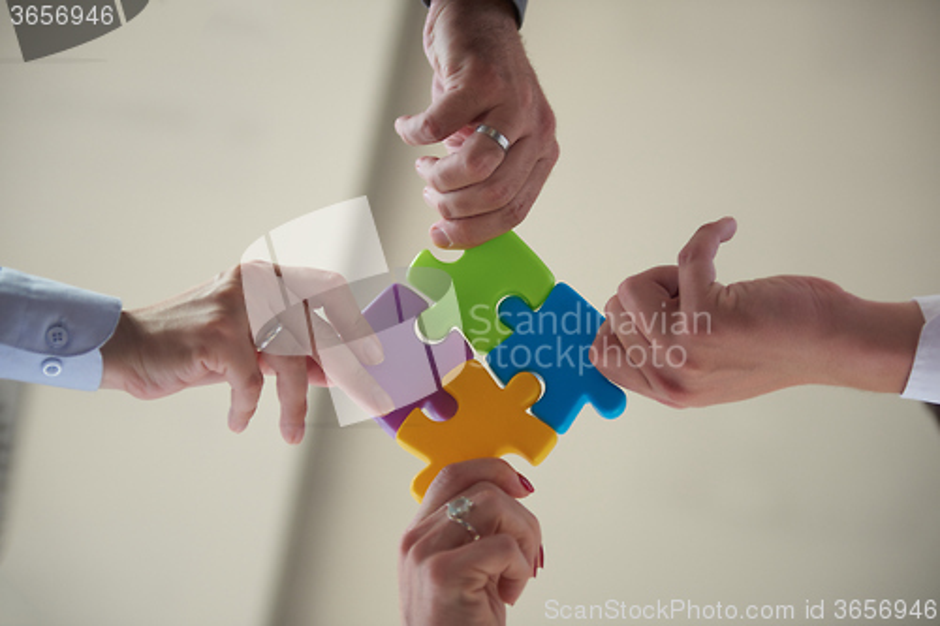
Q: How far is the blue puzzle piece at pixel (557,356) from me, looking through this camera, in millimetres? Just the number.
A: 479
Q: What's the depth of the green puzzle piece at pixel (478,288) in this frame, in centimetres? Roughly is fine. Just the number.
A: 49
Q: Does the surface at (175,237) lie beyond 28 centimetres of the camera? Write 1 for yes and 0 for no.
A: 1
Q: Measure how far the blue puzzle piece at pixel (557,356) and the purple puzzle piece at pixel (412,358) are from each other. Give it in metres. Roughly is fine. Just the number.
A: 0.07
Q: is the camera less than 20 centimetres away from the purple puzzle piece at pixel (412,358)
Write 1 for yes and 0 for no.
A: 0
